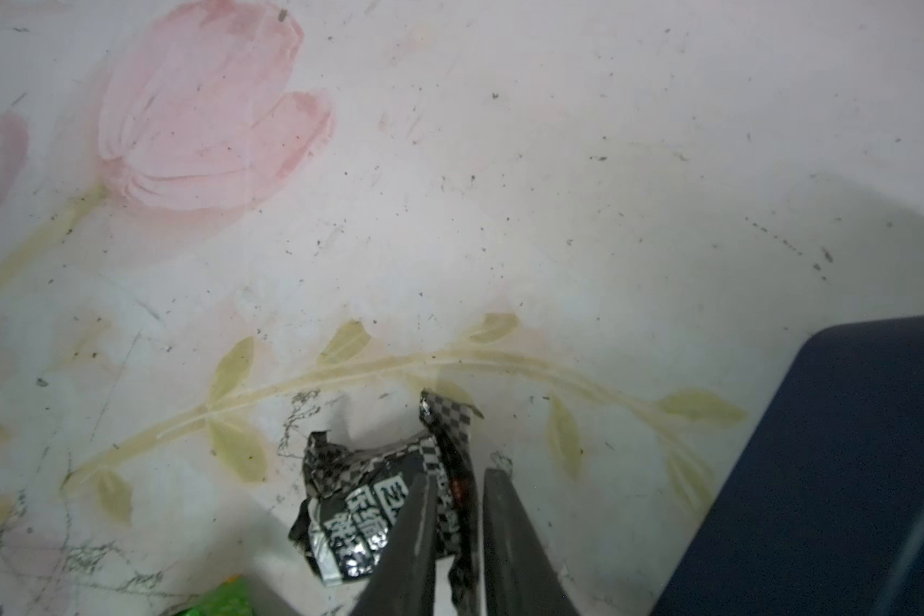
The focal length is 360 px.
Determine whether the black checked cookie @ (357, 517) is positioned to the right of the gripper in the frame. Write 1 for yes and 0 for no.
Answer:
0
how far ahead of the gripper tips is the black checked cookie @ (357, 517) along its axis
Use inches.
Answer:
0.2
